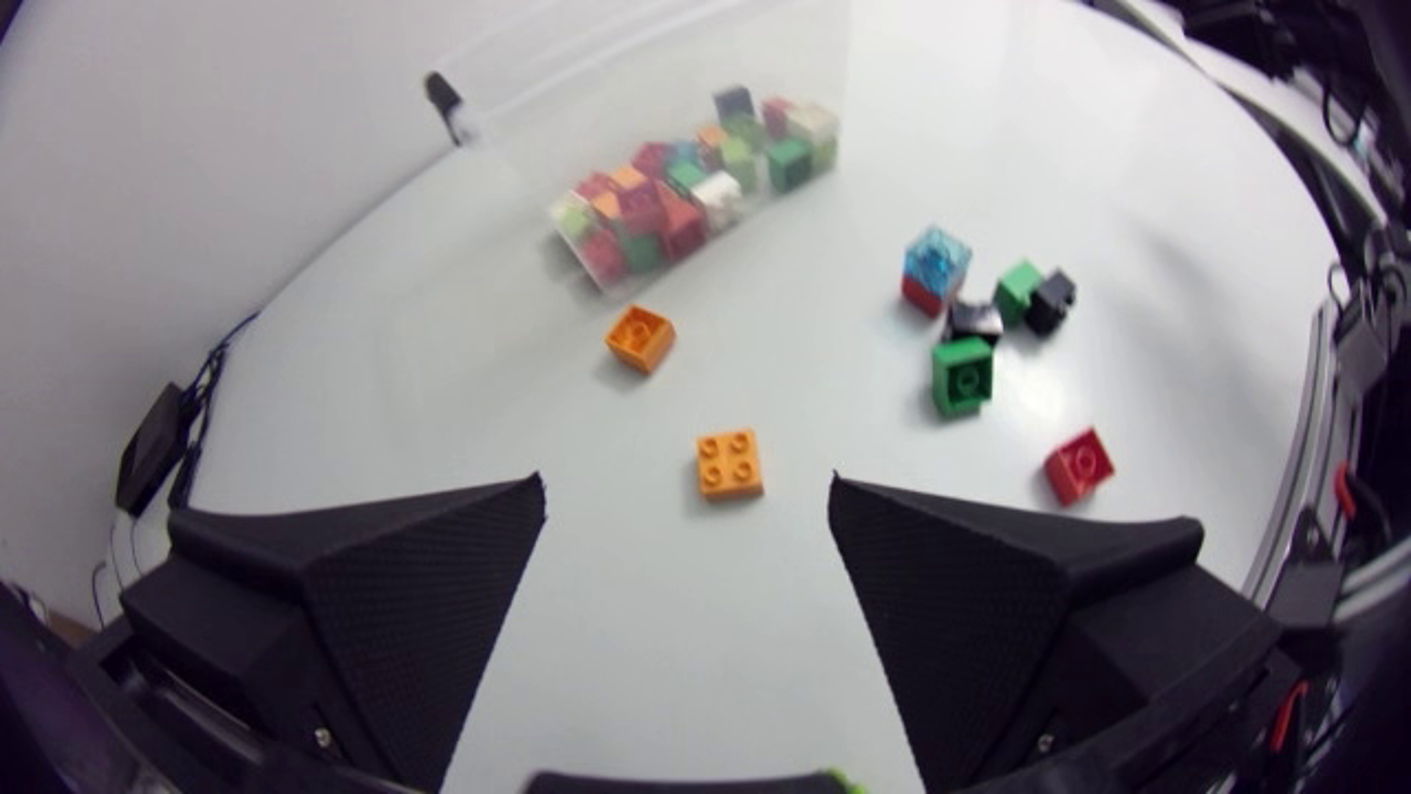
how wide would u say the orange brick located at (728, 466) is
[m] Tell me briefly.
Somewhere near 0.032 m.
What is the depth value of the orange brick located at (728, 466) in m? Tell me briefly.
Close to 0.255 m.
